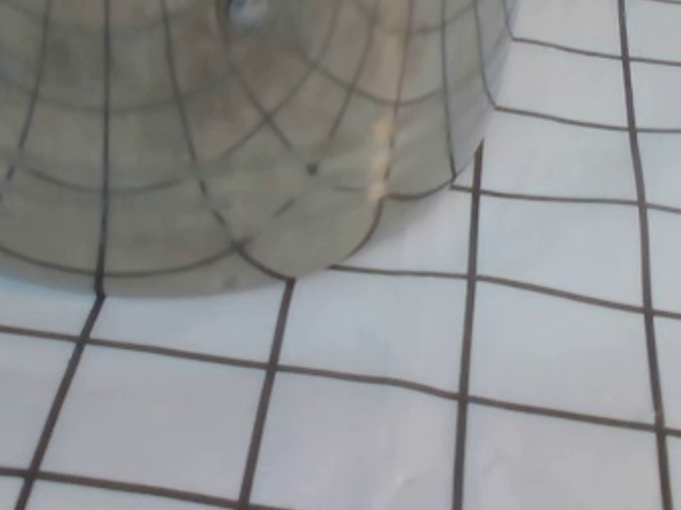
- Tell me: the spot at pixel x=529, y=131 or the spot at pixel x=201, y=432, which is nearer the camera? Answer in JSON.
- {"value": "spot at pixel x=201, y=432"}
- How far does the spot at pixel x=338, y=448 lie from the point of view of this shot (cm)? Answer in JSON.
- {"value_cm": 28.9}
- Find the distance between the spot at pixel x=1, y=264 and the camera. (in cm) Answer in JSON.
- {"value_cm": 31.3}
